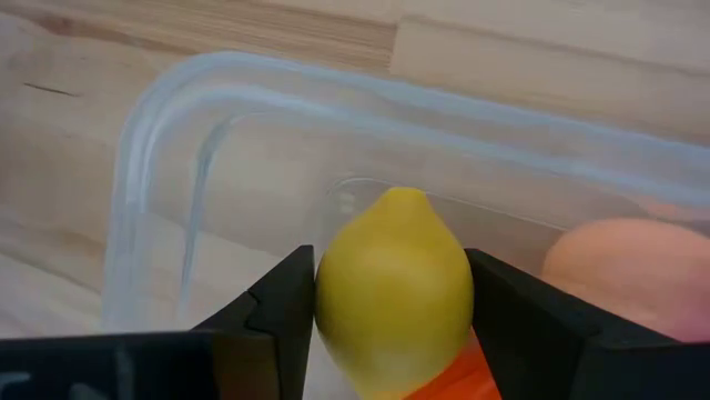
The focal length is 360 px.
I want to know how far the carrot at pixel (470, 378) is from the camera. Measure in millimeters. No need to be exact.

That's 111 millimeters.

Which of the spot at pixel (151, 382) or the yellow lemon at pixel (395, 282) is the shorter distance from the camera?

Looks like the spot at pixel (151, 382).

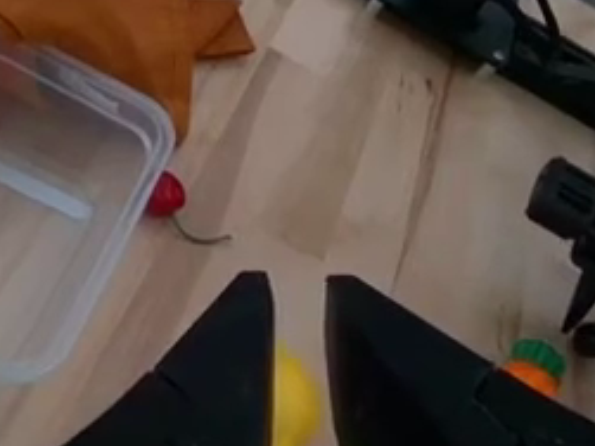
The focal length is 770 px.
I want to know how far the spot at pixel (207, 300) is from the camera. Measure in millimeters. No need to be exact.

That's 425 millimeters.

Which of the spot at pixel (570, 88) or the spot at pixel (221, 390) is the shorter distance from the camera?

Looks like the spot at pixel (221, 390).

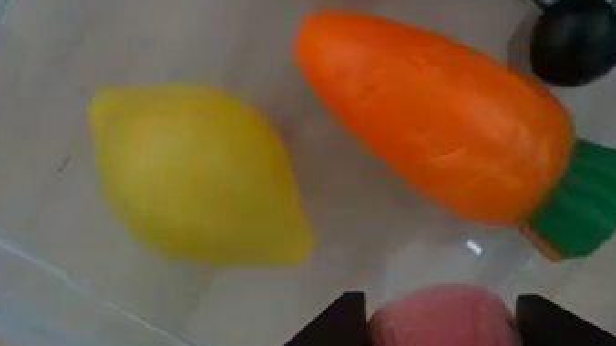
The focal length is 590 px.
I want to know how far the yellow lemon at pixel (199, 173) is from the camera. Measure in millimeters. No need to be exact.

That's 133 millimeters.

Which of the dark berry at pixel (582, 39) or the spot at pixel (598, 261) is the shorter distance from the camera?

Looks like the dark berry at pixel (582, 39).

